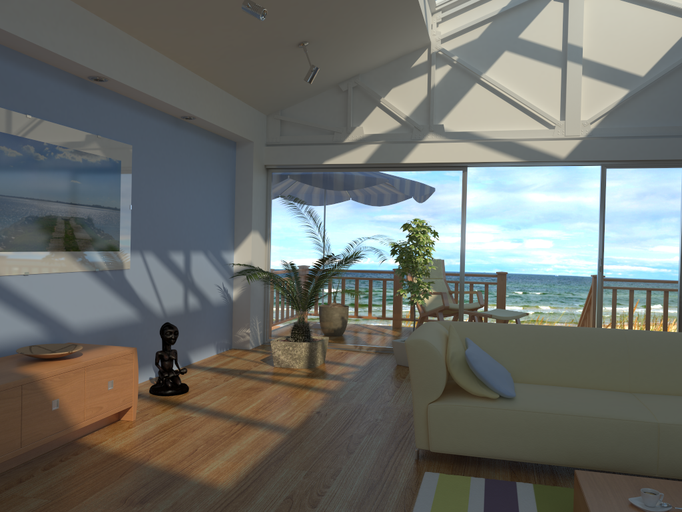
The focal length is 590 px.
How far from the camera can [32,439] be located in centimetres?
287

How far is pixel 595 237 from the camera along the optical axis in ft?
38.8

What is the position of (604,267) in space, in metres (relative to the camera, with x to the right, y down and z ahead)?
(2.56, 0.11, 5.74)

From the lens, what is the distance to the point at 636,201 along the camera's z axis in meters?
5.66

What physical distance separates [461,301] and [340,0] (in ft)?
10.3

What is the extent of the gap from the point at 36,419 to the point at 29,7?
219 cm

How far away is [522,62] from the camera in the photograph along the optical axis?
593 centimetres

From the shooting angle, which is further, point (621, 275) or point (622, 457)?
point (621, 275)

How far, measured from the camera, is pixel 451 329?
3472 mm

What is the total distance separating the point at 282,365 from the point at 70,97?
2836 mm

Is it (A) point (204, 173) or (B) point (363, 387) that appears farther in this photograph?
(A) point (204, 173)

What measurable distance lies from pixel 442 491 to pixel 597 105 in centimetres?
447

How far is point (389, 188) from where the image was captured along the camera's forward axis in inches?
248

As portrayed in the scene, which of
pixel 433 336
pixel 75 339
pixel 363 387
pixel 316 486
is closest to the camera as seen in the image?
pixel 316 486

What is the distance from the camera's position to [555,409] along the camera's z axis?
2923 millimetres

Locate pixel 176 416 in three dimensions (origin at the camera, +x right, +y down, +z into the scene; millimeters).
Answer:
(-1061, 1035, 3816)

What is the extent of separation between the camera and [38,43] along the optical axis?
10.8ft

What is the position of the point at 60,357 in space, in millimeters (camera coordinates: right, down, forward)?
(-1550, 558, 3268)

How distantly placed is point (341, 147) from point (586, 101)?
2.48 metres

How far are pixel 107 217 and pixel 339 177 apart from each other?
9.29 feet

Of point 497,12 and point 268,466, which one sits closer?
point 268,466

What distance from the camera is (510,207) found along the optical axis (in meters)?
12.3

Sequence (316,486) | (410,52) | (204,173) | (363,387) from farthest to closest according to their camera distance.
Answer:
(410,52), (204,173), (363,387), (316,486)
